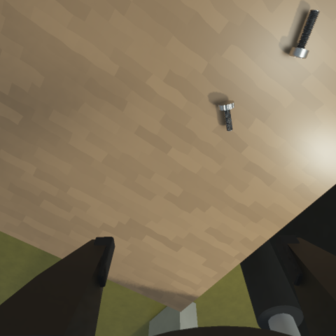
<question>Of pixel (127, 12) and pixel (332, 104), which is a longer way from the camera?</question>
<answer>pixel (332, 104)</answer>
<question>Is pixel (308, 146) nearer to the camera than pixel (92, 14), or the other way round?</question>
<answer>pixel (92, 14)</answer>
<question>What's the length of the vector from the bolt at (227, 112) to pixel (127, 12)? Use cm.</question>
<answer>15.7</answer>
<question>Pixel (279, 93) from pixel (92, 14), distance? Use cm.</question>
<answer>23.2</answer>
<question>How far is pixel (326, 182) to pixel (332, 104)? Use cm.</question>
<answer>11.7</answer>
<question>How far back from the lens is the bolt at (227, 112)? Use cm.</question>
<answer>30.4</answer>
